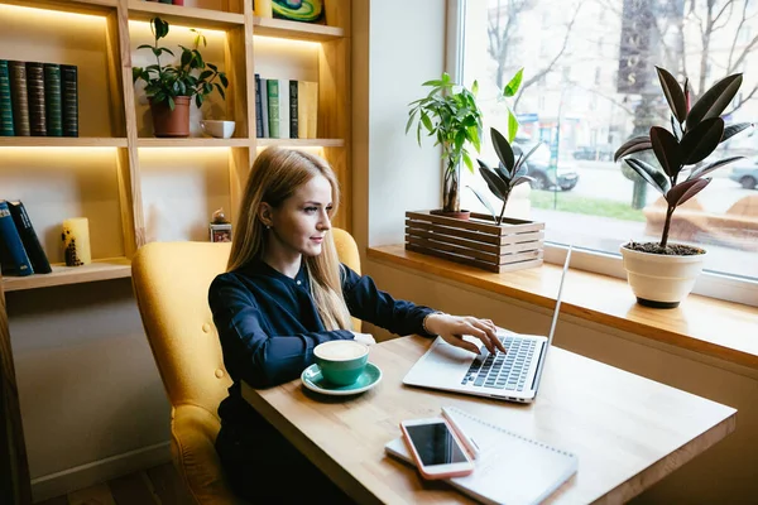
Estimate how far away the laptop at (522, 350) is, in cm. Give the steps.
Edge pixels: (402, 381), (568, 267)
Actual span across the view ≈ 37.6 cm
Span in the image = √((568 - 402)² + (381 - 267)²) = 201 px
Focal length ≈ 570 px
Depth = focal length · actual span / span in the image = 570 · 37.6 / 201 = 106.6 cm
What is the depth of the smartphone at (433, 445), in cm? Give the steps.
Edge pixels: (400, 423), (472, 471)
Actual span across the view ≈ 11.9 cm
Span in the image = √((472 - 400)² + (471 - 423)²) = 87 px
Depth = focal length · actual span / span in the image = 570 · 11.9 / 87 = 78.0 cm
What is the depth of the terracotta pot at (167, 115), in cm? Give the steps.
Edge pixels: (150, 111), (190, 111)
Actual span across the view ≈ 13.4 cm
Span in the image = 190 - 150 = 40 px
Depth = focal length · actual span / span in the image = 570 · 13.4 / 40 = 190.9 cm
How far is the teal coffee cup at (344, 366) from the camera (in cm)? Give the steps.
Edge pixels: (313, 355), (368, 355)
Actual span across the view ≈ 9.5 cm
Span in the image = 368 - 313 = 55 px
Depth = focal length · actual span / span in the image = 570 · 9.5 / 55 = 98.5 cm
